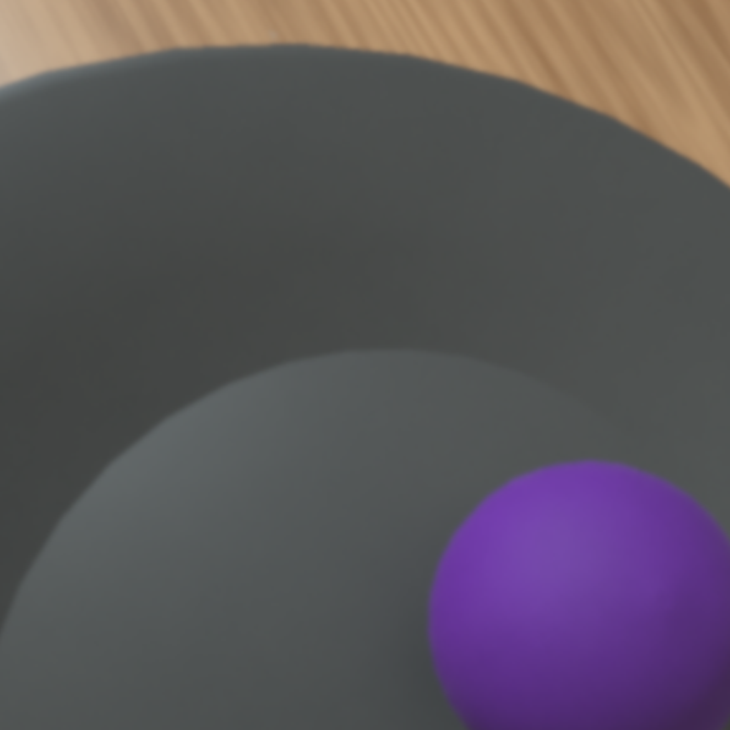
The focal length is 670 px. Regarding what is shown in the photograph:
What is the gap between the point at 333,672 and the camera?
0.330 feet

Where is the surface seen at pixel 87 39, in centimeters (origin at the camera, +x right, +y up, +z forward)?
(-5.0, 5.9, 15.5)

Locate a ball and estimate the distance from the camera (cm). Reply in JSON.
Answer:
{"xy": [591, 627], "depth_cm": 6.5}

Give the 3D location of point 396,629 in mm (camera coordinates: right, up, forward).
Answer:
(5, -43, 104)

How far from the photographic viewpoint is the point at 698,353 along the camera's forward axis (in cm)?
12.3

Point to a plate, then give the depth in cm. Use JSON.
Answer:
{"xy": [231, 703], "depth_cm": 9.8}

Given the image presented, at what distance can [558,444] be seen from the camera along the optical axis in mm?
121

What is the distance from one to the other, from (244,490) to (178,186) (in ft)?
0.162

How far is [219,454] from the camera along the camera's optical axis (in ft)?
0.378

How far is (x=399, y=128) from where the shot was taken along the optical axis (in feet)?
0.422

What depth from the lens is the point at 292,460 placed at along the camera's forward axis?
116mm

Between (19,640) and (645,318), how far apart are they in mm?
117

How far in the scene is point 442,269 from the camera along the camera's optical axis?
0.422 ft

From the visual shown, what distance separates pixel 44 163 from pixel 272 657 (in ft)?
0.264

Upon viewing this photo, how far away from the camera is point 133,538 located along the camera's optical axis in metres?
0.108
